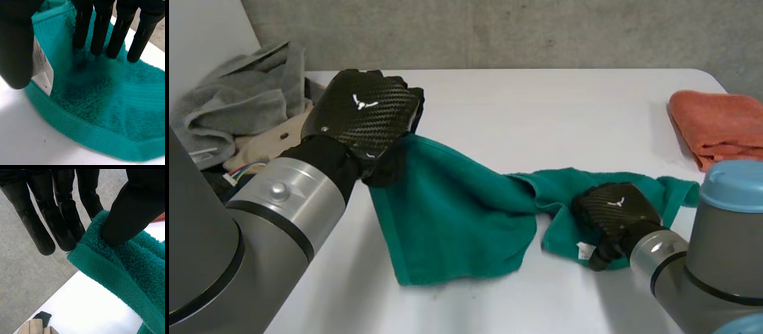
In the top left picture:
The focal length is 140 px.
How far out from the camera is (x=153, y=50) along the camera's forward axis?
1.675 ft

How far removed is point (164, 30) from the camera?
570 mm

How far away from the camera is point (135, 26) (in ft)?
2.04

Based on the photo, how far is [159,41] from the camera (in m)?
0.59

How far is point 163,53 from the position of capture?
0.56 meters

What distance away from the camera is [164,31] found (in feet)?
1.87

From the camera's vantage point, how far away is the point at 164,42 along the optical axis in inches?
23.00

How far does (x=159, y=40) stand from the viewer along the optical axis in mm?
591

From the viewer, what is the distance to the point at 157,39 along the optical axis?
59.2cm
